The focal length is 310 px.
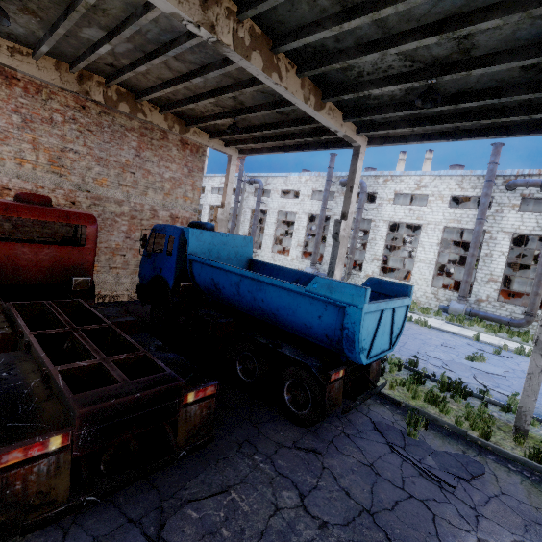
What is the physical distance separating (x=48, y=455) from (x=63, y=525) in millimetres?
1287

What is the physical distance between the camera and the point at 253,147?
49.1ft

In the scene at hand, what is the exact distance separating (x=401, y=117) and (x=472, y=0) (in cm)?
428

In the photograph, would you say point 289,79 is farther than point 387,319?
Yes

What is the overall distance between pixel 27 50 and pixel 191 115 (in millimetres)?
5450

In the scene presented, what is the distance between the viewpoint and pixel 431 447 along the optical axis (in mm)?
6857

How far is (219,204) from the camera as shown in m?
44.1

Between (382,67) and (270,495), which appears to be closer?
(270,495)

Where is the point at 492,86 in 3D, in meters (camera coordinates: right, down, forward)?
(5.14, -4.32, 7.17)

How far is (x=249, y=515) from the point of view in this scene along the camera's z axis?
4.45 meters

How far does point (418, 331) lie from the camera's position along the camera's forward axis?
17443 millimetres

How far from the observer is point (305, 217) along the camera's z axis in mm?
34395

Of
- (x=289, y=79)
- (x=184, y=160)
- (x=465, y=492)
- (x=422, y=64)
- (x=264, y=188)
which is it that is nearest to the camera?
(x=465, y=492)

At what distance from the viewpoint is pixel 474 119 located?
827cm

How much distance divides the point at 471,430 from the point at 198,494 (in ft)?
22.6

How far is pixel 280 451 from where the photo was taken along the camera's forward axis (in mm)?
5867

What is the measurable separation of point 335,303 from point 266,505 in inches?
136

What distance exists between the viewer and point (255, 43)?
6642 mm

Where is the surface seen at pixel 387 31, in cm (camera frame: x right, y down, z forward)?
(235, -486, 614)

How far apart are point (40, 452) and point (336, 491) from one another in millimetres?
4345

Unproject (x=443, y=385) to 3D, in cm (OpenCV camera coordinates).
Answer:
(540, 358, 990)

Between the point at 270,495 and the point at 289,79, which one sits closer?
the point at 270,495

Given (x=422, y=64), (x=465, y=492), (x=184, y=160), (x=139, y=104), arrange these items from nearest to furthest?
(x=465, y=492)
(x=422, y=64)
(x=139, y=104)
(x=184, y=160)
